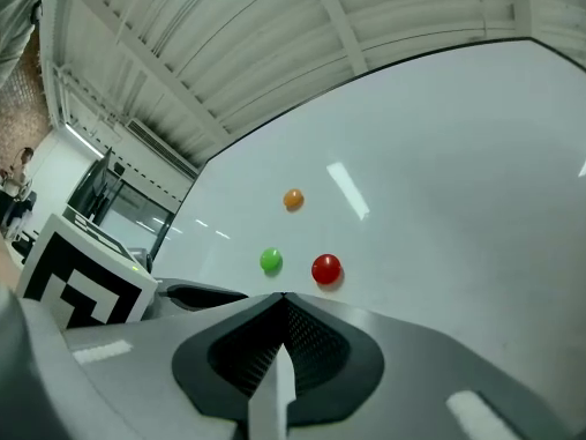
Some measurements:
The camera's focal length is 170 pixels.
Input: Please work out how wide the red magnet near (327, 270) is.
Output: My estimate is 2.8 cm.
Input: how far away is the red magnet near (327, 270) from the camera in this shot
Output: Roughly 15.8 cm from the viewpoint.
